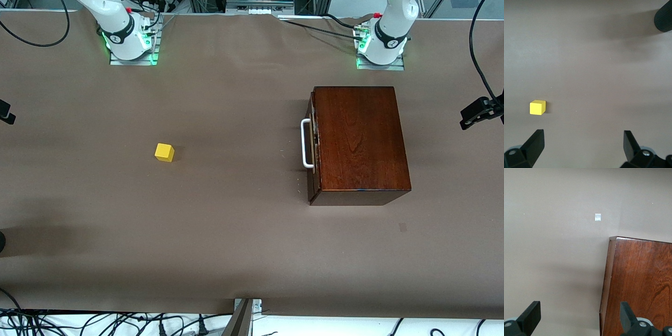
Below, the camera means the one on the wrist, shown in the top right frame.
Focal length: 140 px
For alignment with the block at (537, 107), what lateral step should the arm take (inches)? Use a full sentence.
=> The lateral offset of the block at (537, 107) from the gripper fingertips is 8.5in to the left.
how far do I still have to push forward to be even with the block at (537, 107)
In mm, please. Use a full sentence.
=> The block at (537, 107) lies ahead of the gripper tips, along the gripper axis, by 383mm.
